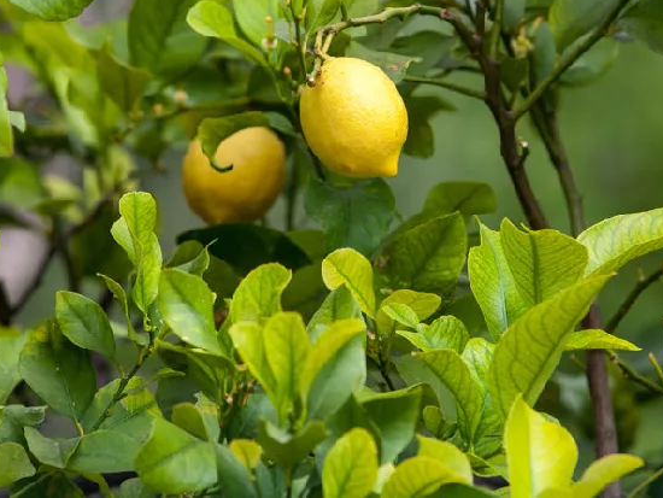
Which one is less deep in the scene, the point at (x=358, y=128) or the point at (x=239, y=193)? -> point at (x=358, y=128)
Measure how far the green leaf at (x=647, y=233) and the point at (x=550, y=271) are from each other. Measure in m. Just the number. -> 0.061
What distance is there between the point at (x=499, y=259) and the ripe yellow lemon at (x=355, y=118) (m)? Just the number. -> 0.132
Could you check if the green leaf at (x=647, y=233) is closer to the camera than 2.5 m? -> Yes
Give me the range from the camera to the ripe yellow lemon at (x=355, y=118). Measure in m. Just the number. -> 1.124
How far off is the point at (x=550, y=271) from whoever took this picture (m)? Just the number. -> 1.042
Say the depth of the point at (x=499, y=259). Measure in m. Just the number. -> 1.064
